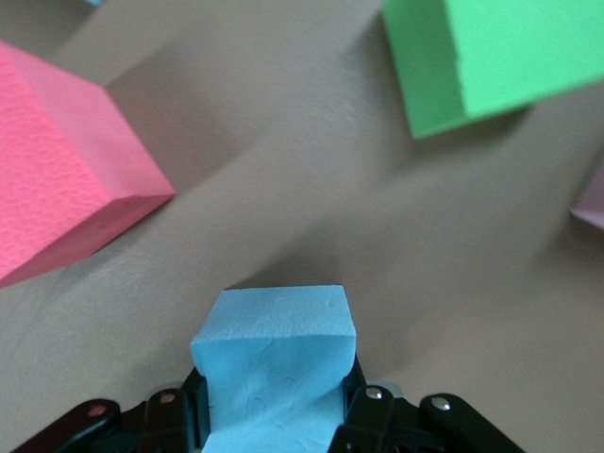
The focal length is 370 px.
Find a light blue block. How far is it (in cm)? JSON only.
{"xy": [274, 349], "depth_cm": 12.1}
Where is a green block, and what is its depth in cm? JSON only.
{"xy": [475, 60], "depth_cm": 11.1}
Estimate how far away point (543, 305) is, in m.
0.182
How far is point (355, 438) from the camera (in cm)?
8.7
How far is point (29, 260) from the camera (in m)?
0.116
